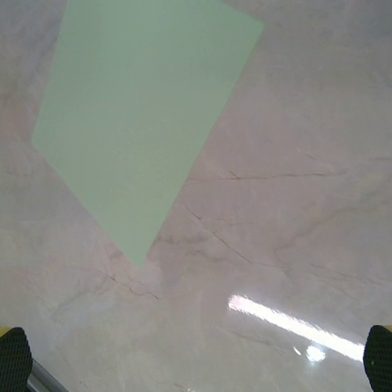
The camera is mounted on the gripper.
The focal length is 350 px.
From the wrist camera view, how far is the sheet at column 138, row 116 from the fingertips? In metres, please. Answer in JSON. -> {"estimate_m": 0.198}
